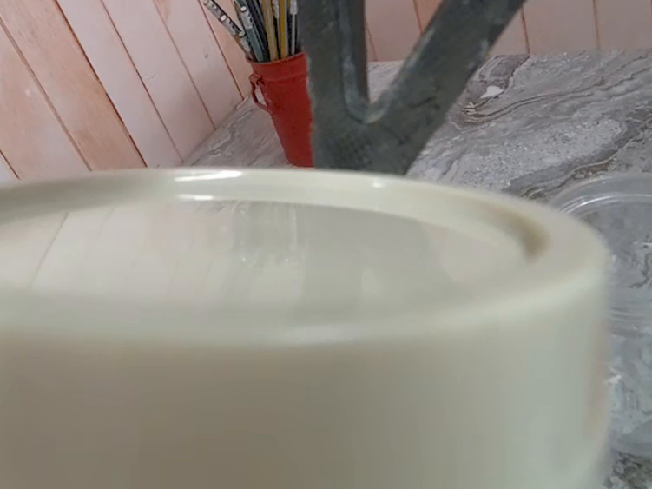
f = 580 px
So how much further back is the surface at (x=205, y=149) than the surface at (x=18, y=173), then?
Measured from the camera, the surface at (x=205, y=149) sits behind the surface at (x=18, y=173) by 0.136 m.
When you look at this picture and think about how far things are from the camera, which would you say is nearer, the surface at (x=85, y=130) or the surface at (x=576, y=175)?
Comparing the surface at (x=85, y=130) with the surface at (x=576, y=175), the nearer to the camera is the surface at (x=576, y=175).
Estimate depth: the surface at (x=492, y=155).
The camera is separated from the surface at (x=492, y=155) by 0.511 m.
